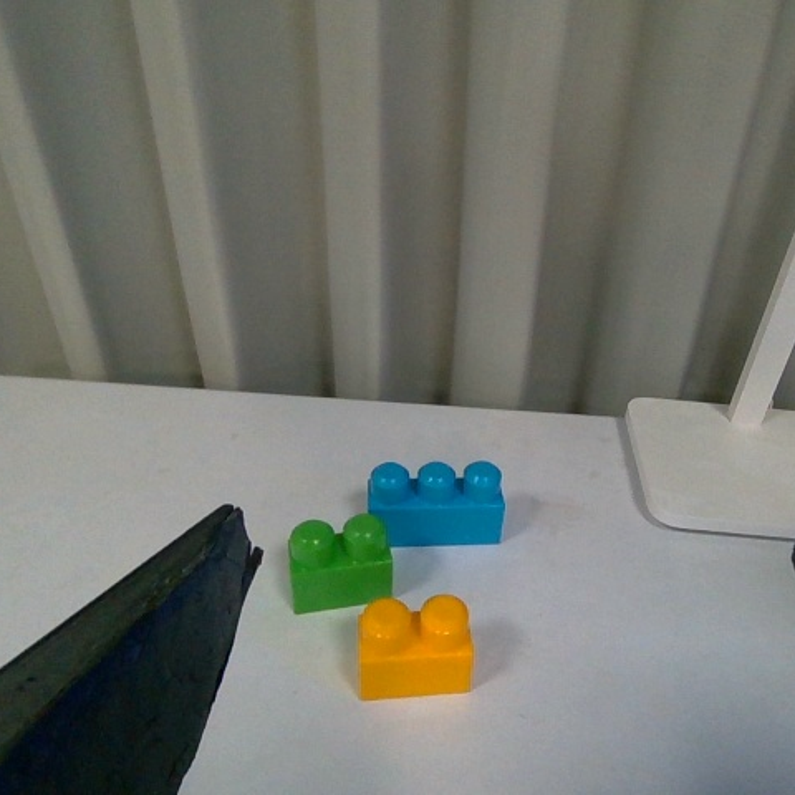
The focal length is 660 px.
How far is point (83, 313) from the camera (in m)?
0.66
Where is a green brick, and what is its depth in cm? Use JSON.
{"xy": [340, 565], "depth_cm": 41.5}
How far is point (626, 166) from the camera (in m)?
0.59
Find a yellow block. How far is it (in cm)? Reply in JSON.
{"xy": [416, 651], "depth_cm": 36.7}
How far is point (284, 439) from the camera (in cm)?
59.7
